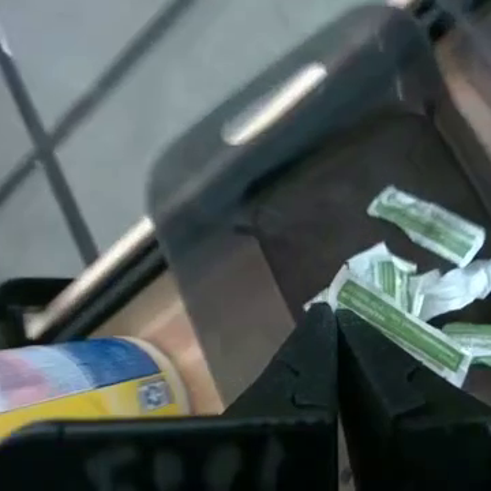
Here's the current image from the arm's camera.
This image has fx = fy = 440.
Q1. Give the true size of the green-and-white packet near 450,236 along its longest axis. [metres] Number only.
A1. 0.060

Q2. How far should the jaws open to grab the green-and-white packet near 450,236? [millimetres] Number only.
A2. 23

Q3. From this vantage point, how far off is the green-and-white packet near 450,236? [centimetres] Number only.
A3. 22.4

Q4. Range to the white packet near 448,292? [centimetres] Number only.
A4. 22.1

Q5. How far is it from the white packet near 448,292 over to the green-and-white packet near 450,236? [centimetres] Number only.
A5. 2.8

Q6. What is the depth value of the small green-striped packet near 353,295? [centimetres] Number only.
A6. 23.3

